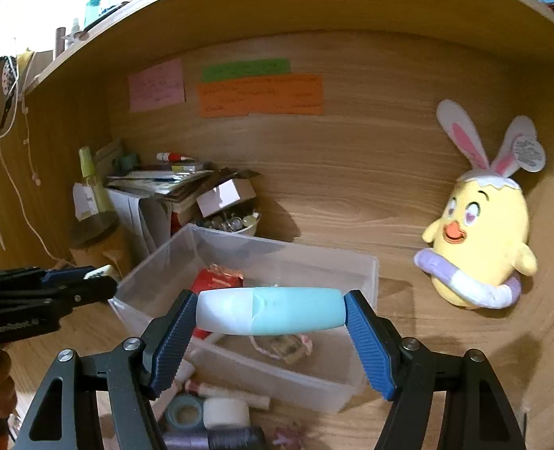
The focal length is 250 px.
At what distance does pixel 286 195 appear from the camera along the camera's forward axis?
41.3 centimetres

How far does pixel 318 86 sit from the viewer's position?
0.314m

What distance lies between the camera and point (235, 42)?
0.307 metres

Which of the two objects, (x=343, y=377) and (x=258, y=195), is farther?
(x=258, y=195)

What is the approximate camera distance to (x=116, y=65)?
1.090 ft

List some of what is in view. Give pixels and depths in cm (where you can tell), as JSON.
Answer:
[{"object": "grey tape roll", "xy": [184, 411], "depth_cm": 16.8}, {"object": "purple bottle", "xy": [209, 442]}, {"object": "white roll", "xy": [226, 412], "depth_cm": 15.1}, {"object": "pale blue-and-white tube", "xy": [269, 316], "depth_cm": 10.6}, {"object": "bin", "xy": [370, 271]}]

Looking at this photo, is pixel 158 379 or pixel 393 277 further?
pixel 393 277

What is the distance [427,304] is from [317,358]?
0.172m

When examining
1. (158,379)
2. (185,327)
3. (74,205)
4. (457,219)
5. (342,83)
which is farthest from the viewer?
(74,205)

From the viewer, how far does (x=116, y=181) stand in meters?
0.363

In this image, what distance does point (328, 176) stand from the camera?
0.379 meters

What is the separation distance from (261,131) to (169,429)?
406 millimetres

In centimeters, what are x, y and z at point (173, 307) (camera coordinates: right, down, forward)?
(-4.4, 3.5, 9.4)

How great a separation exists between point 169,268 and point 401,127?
0.379 metres

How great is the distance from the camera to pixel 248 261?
1.065 ft

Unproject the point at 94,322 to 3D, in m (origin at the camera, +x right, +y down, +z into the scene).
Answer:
(-0.260, 0.138, 0.260)

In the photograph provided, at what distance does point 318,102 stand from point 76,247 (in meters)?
0.390

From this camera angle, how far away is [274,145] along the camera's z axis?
0.379 m
